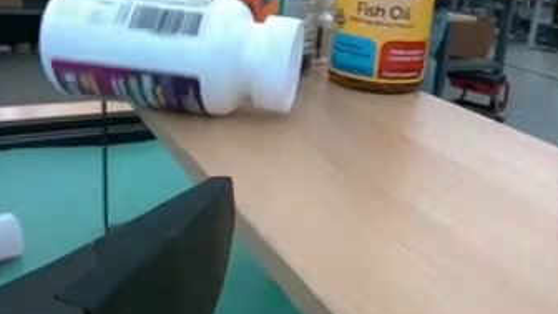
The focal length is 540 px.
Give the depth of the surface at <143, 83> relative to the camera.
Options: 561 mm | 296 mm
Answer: 296 mm
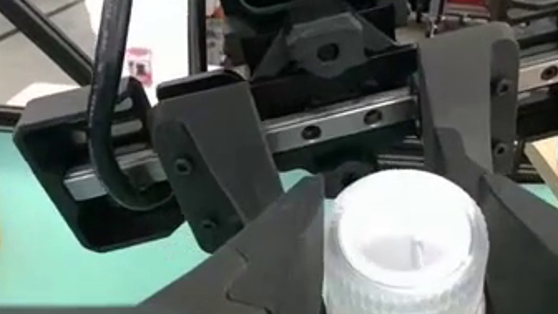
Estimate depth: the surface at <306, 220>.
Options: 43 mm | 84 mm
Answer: 84 mm
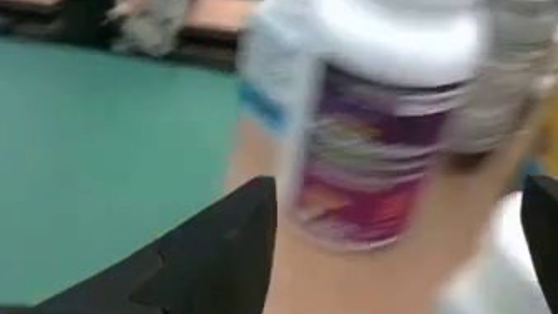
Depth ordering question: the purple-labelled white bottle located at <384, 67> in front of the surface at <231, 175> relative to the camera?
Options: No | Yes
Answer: Yes
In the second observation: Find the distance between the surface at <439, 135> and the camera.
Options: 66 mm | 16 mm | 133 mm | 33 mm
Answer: 133 mm
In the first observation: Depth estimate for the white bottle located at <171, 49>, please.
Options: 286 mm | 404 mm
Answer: 286 mm
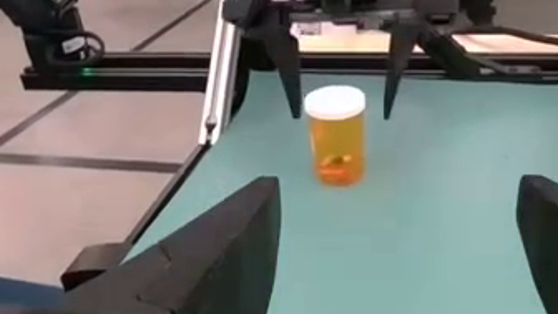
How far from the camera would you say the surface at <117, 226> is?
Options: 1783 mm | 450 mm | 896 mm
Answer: 1783 mm
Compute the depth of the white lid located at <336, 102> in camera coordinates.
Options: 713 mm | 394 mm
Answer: 394 mm
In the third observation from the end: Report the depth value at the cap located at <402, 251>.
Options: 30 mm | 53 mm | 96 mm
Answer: 96 mm
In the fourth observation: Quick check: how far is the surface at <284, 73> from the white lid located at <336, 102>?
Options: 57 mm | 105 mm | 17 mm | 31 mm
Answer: 57 mm
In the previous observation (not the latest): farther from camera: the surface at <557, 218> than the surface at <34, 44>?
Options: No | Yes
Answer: No
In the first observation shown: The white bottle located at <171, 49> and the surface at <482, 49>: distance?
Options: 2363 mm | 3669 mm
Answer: 3669 mm
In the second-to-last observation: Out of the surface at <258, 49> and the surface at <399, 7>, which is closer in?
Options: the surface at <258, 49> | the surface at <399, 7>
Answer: the surface at <399, 7>
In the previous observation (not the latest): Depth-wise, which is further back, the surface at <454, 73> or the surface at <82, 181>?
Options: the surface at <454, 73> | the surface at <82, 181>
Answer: the surface at <82, 181>
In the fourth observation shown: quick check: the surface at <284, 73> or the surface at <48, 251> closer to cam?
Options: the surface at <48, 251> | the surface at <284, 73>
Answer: the surface at <284, 73>
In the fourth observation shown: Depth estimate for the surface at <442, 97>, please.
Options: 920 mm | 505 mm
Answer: 505 mm
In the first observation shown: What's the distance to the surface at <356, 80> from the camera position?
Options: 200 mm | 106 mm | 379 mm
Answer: 379 mm
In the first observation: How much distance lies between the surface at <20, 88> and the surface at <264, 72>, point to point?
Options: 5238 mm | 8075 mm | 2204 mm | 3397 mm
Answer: 3397 mm
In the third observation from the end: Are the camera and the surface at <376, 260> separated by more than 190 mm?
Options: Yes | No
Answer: No
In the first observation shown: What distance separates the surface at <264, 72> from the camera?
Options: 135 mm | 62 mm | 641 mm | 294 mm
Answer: 294 mm
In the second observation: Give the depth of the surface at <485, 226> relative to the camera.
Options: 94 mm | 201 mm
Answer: 94 mm
